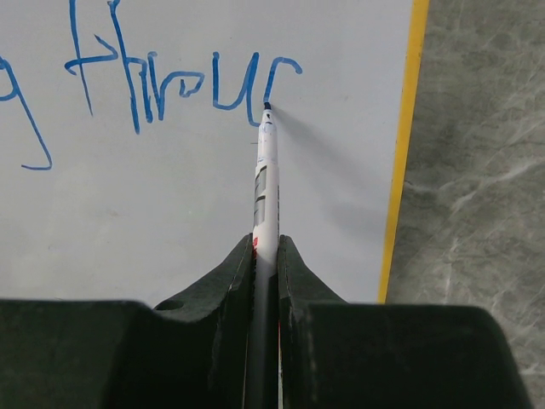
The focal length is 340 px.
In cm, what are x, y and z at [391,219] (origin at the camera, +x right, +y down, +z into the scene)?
(6.4, 1.0, 19.2)

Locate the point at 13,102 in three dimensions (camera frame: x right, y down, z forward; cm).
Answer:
(-14.1, -5.3, 17.5)

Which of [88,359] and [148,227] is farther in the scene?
[148,227]

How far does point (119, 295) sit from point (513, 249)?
0.296 meters

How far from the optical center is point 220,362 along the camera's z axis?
0.069 metres

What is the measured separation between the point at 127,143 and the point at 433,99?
216 millimetres

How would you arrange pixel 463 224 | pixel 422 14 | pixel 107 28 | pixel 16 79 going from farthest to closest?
pixel 463 224 → pixel 16 79 → pixel 107 28 → pixel 422 14

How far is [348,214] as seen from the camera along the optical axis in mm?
191

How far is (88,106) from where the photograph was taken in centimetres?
17.1

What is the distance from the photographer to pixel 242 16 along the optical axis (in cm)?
13.5

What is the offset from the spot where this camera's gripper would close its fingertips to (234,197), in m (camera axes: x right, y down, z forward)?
(-0.020, -0.022, 0.042)

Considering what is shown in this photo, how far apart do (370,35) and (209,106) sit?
0.079 m

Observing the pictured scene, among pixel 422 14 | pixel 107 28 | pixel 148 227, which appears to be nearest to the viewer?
pixel 422 14

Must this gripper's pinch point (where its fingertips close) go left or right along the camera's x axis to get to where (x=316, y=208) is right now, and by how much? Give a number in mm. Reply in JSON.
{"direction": "right", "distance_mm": 26}

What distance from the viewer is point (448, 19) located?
24.6 cm

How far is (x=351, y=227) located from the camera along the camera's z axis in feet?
0.646

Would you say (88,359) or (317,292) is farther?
(317,292)

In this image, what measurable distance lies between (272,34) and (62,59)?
10.2cm

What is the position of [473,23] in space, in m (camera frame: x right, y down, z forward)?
(0.142, -0.131, 0.241)

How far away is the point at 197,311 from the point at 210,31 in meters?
0.119

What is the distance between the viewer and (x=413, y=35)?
130 mm

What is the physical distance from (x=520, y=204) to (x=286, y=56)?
20.3 centimetres

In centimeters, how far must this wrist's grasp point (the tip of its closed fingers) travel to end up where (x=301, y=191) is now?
4.7

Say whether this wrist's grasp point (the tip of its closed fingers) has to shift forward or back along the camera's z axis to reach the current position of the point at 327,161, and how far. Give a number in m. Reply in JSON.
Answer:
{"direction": "forward", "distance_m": 0.023}

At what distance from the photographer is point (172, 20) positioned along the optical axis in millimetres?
140

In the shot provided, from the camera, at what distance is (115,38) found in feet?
0.487

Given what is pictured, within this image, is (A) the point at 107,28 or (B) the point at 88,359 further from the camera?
(A) the point at 107,28
